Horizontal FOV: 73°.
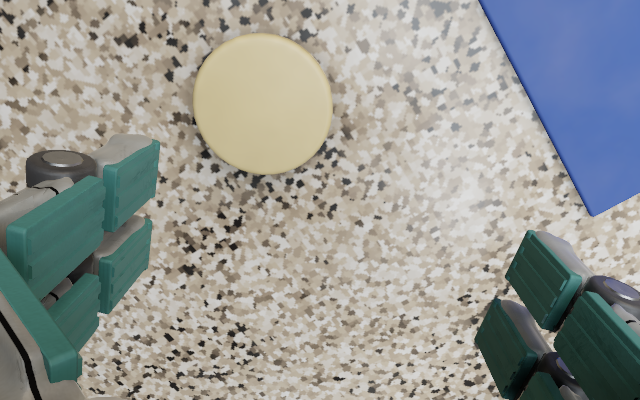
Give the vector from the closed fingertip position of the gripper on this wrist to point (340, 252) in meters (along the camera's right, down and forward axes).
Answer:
(0.009, 0.016, 0.118)

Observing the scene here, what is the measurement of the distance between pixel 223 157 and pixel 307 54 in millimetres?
69

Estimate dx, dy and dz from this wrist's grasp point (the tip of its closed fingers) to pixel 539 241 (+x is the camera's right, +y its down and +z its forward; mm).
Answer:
(64, -3, -13)

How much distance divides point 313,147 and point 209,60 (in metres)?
0.066

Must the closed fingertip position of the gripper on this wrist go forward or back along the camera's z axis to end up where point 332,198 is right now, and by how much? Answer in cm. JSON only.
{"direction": "forward", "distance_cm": 10.4}

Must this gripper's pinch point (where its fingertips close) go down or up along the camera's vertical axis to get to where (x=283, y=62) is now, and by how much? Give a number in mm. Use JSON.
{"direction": "up", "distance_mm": 83}

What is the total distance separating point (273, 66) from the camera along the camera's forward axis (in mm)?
211

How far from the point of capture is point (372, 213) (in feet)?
0.837

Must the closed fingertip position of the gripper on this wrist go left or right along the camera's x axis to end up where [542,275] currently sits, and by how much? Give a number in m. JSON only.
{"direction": "right", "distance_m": 0.062}

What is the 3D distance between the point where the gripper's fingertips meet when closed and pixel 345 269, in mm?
126

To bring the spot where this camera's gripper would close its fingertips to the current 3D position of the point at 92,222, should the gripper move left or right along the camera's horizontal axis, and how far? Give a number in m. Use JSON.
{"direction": "left", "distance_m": 0.057}

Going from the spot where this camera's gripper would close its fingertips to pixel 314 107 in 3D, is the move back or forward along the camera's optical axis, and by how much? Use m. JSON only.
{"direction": "forward", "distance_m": 0.071}

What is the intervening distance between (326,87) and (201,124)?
0.067 meters

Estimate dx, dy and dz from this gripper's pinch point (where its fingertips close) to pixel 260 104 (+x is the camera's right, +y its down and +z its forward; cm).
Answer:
(-3.4, -6.4, 7.1)

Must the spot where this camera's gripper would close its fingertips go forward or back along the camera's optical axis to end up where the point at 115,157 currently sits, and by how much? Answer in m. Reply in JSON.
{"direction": "back", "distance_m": 0.034}

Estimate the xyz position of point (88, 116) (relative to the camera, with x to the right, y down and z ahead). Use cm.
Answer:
(-12.6, -4.6, 23.7)

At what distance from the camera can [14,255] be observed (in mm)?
80

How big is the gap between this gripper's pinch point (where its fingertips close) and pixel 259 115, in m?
0.100

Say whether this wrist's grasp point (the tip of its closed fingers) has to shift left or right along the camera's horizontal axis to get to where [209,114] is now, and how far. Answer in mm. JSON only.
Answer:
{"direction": "left", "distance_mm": 60}

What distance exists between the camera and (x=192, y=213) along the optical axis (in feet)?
0.849
